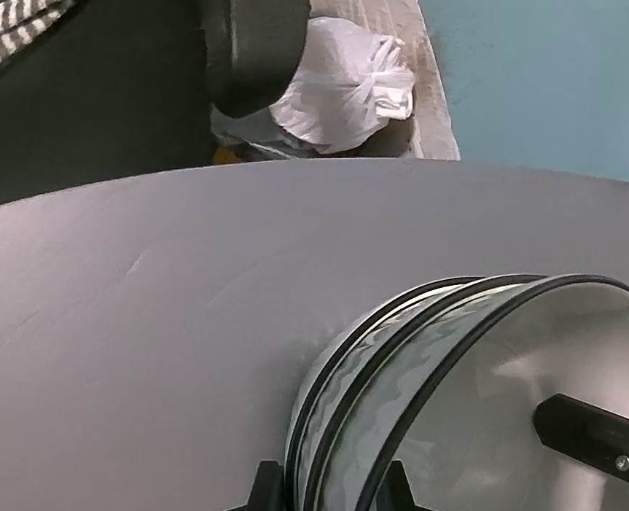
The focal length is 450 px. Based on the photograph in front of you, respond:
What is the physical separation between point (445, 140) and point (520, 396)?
19.72 inches

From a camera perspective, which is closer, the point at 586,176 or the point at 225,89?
the point at 586,176

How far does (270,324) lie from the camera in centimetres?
15.8

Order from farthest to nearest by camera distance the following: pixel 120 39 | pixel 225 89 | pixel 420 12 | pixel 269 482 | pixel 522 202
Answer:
pixel 420 12, pixel 120 39, pixel 225 89, pixel 522 202, pixel 269 482

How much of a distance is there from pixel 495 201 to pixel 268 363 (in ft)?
0.407

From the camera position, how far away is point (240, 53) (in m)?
0.248

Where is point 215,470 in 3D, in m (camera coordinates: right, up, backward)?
(-0.037, -0.076, -0.145)

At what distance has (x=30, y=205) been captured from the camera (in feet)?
0.457

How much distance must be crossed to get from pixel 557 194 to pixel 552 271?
42 mm

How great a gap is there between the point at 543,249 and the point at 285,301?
129 millimetres

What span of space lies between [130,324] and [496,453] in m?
0.134

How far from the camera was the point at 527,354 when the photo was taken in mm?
126

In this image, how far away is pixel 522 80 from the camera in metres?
0.420

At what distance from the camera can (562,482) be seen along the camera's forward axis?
124 millimetres

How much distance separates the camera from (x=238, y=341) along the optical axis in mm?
154

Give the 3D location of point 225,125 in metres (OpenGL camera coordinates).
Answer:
(-0.126, 0.192, -0.623)

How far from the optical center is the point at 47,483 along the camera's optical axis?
4.96 inches

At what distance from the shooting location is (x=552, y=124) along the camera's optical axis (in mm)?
393

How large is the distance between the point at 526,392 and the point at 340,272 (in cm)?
8.0

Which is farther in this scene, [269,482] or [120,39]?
[120,39]

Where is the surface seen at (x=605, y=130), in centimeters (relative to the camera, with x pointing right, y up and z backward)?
(25.1, 12.6, -32.8)

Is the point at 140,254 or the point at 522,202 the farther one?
the point at 522,202

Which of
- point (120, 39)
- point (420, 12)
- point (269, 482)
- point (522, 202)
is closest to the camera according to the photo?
point (269, 482)
